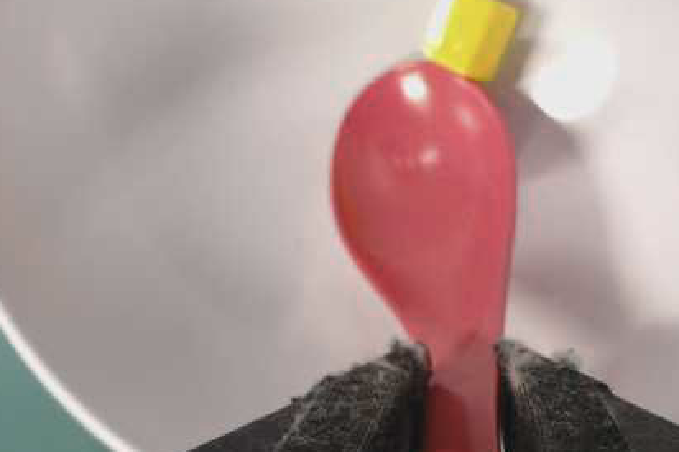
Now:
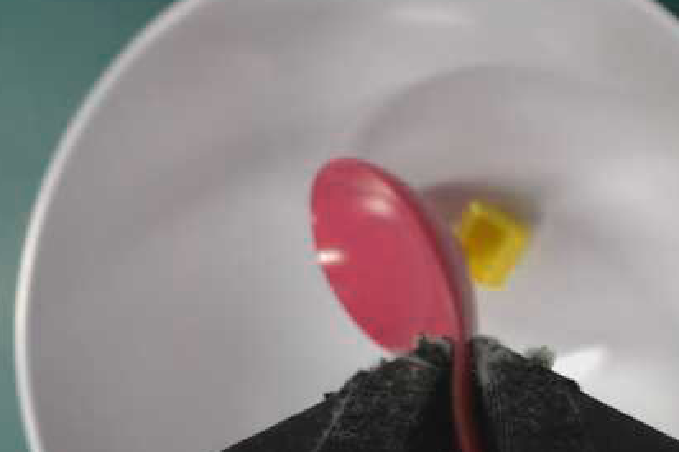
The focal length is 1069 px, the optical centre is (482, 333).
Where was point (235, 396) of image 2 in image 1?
[185, 158]
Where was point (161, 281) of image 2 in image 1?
[87, 21]
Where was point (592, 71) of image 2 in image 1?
out of view
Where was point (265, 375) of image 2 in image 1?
[218, 134]
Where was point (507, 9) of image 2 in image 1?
out of view
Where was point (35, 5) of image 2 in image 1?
out of view
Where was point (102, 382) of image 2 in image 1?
[25, 140]
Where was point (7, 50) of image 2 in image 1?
out of view
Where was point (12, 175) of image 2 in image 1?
out of view
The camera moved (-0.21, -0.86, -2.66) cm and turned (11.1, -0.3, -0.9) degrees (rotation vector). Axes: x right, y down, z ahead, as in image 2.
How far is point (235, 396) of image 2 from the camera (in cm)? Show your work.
In image 1: (185, 158)
Lens distortion: small
Without the rotation = (185, 158) rotated by (-11.1, 0.3, 0.9) degrees = (196, 362)
Parallax in x = 196 - 235 = -39 px
Pixels from centre = 196 - 482 = -286 px
Depth = (focal length * move right - pixels from centre * move ahead) / parallax = (1069 * (-0.21) - (-286) * (-2.66)) / (-39) = (-224.49 - 760.76) / (-39) = -985.25 / (-39) = 25.3 cm
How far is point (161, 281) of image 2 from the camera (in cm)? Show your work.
In image 1: (87, 21)
Lens distortion: small
Without the rotation = (87, 21) rotated by (-11.1, 0.3, 0.9) degrees = (111, 231)
Parallax in x = 111 - 161 = -50 px
Pixels from centre = 111 - 482 = -371 px
Depth = (focal length * move right - pixels from centre * move ahead) / parallax = (1069 * (-0.21) - (-371) * (-2.66)) / (-50) = (-224.49 - 986.86) / (-50) = -1211.35 / (-50) = 24.2 cm
